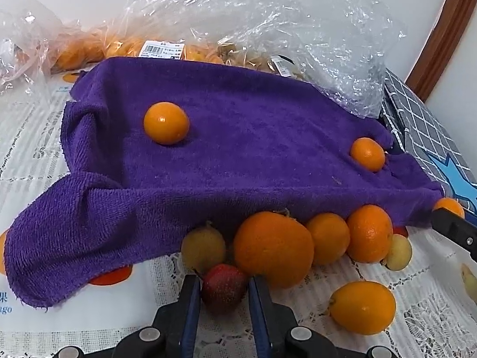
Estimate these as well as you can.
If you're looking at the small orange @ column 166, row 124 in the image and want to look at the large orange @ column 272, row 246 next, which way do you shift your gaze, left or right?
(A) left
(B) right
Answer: B
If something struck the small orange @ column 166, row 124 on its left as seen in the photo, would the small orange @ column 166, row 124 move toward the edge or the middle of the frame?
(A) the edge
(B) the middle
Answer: B
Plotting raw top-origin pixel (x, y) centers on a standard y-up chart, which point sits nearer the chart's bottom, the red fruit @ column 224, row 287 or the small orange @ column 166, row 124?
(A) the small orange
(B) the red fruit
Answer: A
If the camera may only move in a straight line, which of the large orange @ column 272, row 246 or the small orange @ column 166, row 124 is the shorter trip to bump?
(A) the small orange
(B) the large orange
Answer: B
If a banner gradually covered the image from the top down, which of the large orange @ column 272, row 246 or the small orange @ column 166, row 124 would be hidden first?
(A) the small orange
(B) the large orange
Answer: A
